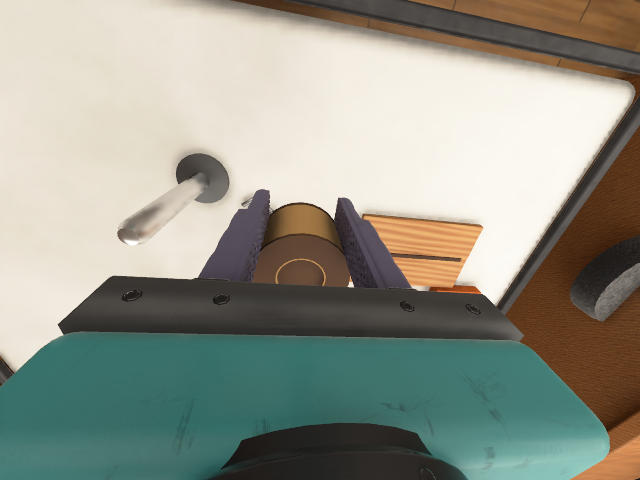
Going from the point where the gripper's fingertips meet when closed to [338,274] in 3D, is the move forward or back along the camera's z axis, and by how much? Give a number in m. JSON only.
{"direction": "back", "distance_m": 0.036}

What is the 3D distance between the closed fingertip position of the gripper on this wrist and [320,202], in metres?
0.18

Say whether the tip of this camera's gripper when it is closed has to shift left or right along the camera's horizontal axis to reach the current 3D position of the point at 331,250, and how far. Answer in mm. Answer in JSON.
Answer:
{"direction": "right", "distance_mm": 22}

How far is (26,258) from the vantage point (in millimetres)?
392

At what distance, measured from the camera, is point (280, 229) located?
0.547ft

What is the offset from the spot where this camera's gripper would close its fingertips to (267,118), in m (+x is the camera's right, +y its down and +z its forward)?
(-0.056, -0.135, 0.112)

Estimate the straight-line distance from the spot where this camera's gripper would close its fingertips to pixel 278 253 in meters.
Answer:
0.06

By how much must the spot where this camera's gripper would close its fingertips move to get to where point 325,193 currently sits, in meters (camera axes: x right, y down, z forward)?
(0.023, -0.045, 0.170)

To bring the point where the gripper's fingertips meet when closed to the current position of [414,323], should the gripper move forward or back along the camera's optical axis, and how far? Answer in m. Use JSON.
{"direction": "back", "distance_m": 0.134}

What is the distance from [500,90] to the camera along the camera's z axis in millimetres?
323

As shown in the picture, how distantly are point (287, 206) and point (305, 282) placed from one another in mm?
68

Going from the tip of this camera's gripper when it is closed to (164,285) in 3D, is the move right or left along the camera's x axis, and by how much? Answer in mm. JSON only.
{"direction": "left", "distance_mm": 33}

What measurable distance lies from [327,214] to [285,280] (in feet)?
0.23

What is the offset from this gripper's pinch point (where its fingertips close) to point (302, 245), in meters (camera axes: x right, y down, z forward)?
(0.003, 0.033, -0.050)

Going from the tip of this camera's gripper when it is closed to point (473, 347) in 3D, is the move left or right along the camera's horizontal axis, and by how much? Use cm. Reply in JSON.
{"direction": "right", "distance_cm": 5.7}

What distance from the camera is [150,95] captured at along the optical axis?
296mm

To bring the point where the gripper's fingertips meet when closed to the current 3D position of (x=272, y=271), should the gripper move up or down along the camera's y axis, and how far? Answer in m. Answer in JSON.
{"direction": "down", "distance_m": 0.051}

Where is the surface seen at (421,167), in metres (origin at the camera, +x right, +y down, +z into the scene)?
(0.158, -0.113, 0.367)

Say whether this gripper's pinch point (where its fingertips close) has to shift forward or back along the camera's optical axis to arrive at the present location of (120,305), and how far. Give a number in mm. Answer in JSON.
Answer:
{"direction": "back", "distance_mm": 143}

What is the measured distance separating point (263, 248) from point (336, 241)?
0.05 metres
